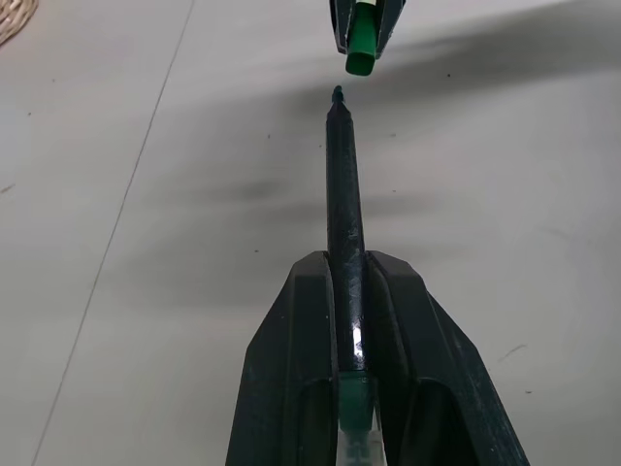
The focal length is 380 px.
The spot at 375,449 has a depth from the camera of 7.5 cm.
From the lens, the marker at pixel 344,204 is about 10.0 cm away.
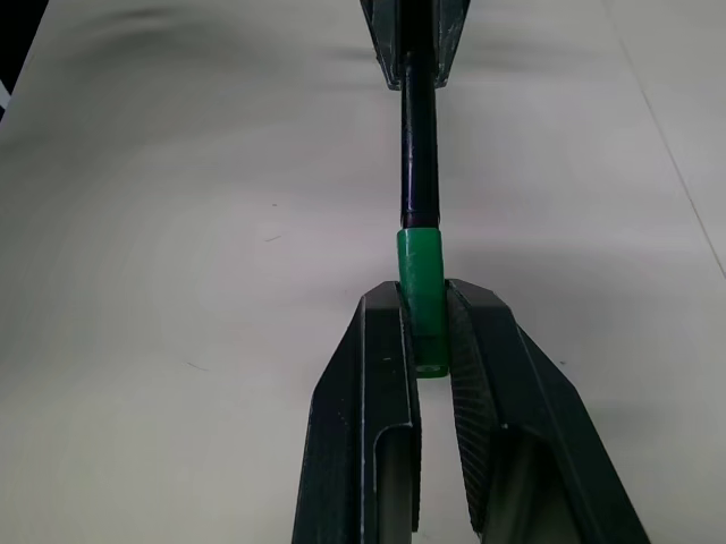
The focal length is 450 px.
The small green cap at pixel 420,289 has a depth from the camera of 9.4 cm.
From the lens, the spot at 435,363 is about 9.0 cm away.
